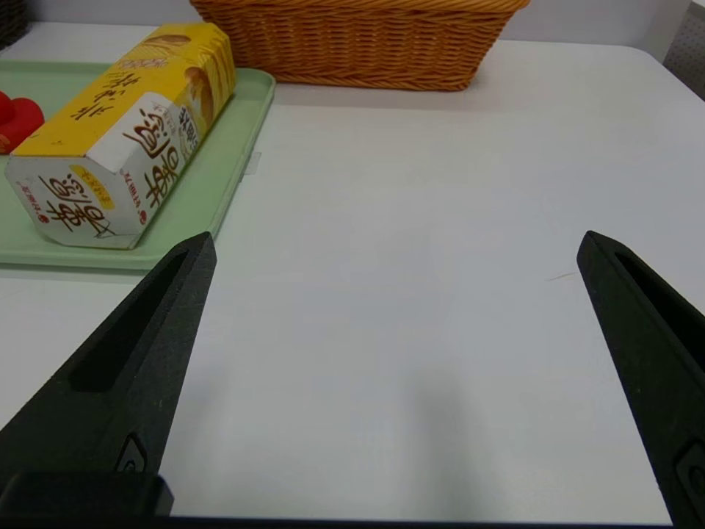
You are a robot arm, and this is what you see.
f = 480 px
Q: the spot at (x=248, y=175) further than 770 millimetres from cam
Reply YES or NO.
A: NO
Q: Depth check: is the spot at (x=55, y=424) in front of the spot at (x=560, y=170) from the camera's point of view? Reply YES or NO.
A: YES
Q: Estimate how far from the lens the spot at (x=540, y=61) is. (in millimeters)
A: 518
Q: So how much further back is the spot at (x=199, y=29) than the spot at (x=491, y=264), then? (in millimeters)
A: 104
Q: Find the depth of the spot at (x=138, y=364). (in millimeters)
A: 77
